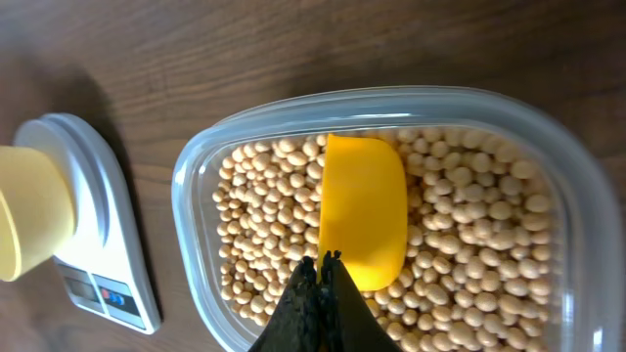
- If I'm looking through this camera, how far away is the point at (159, 227)?
- Approximately 286 millimeters
- Please identify which of the point at (472, 70) and the point at (98, 133) is nearest the camera.
- The point at (472, 70)
- Okay, the point at (245, 216) versus the point at (55, 20): which one's closer to the camera?
- The point at (245, 216)
- From where this photo was taken, how far away is the point at (483, 168)?
- Approximately 100 millimeters
- At what distance from the camera does the point at (245, 129) appear?
- Approximately 126 millimeters
- Please give distance of the point at (55, 20) from the point at (159, 227).
- Approximately 222 millimeters
